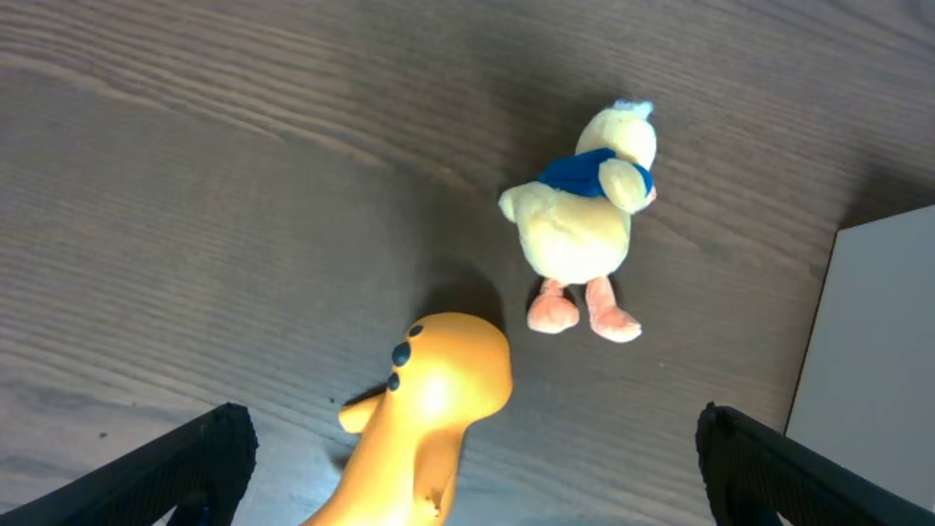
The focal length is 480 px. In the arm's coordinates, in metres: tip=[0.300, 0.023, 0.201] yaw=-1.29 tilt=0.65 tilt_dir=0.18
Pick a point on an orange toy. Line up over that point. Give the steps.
Orange toy: pixel (449, 386)
Spot straight below the gripper: (445, 384)
Gap right in the picture ≈ 0.002 m
Gap up in the picture ≈ -0.001 m
Picture right, in the arm's axes = (cos(yaw), sin(yaw)) = (cos(-1.29), sin(-1.29)) = (0.277, -0.961)
Picture up, in the arm's axes = (-sin(yaw), cos(yaw)) = (0.961, 0.277)
Move = gap right × picture right + gap up × picture up = 0.002 × (0.277, -0.961) + (-0.001) × (0.961, 0.277) = (0.000, -0.002) m
Goal = tip + move = (0.300, 0.023) + (0.000, -0.002) = (0.300, 0.021) m
Length of the move = √(0.000² + (-0.002)²) = 0.002 m
Already lined up (within 0.02 m)? 0.002 < 0.02, so yes
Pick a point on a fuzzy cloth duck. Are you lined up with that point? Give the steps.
Fuzzy cloth duck: pixel (570, 209)
Spot straight below the gripper: (445, 384)
Gap right in the picture ≈ 0.066 m
Gap up in the picture ≈ 0.093 m
Picture right, in the arm's axes = (cos(yaw), sin(yaw)) = (cos(-1.29), sin(-1.29)) = (0.277, -0.961)
Picture up, in the arm's axes = (-sin(yaw), cos(yaw)) = (0.961, 0.277)
Move = gap right × picture right + gap up × picture up = 0.066 × (0.277, -0.961) + 0.093 × (0.961, 0.277) = (0.108, -0.038) m
Goal = tip + move = (0.300, 0.023) + (0.108, -0.038) = (0.408, -0.015) m
Length of the move = √(0.108² + (-0.038)²) = 0.114 m
Lined up (within 0.02 m)? 0.114 ≥ 0.02, so no
